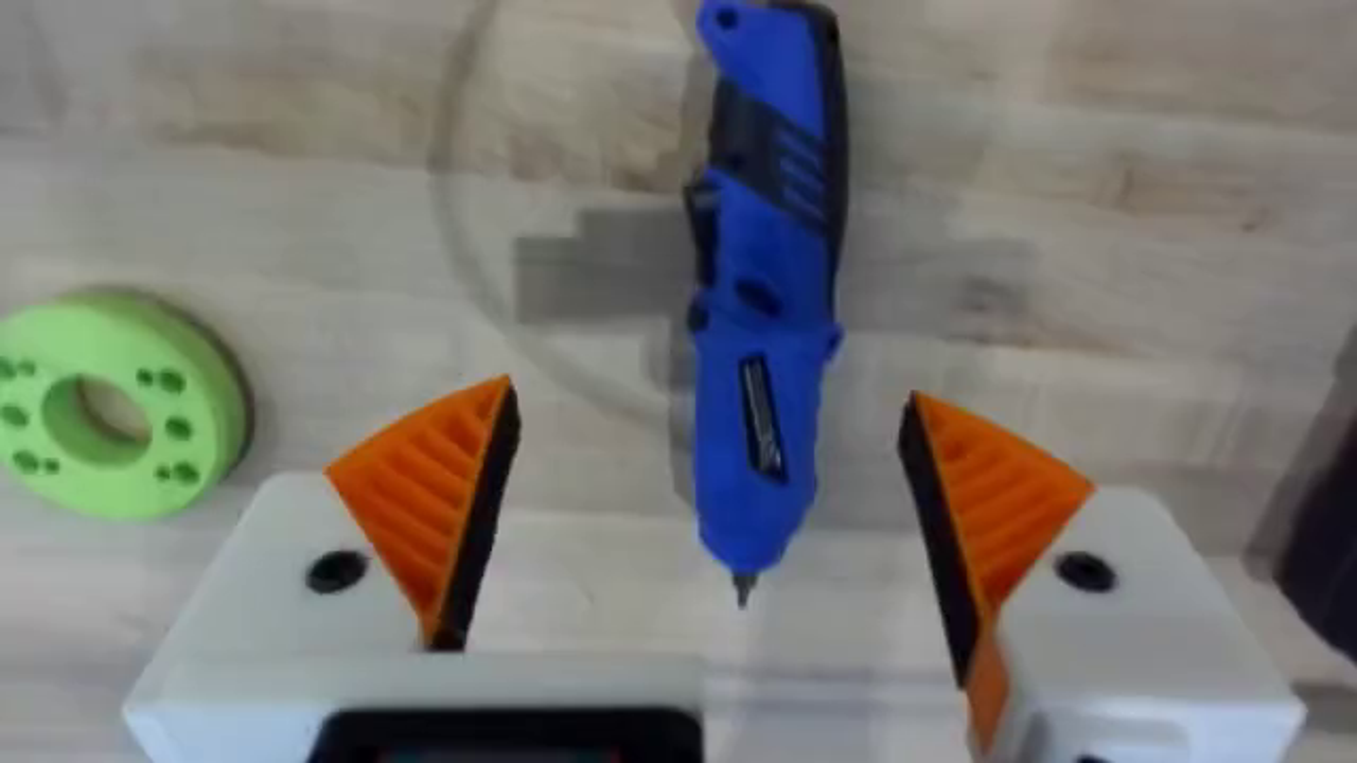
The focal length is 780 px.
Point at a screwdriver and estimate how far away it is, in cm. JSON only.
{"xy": [758, 318], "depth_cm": 25.8}
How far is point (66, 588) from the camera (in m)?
0.338
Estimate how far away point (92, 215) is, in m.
0.275
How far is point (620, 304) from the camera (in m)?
0.296
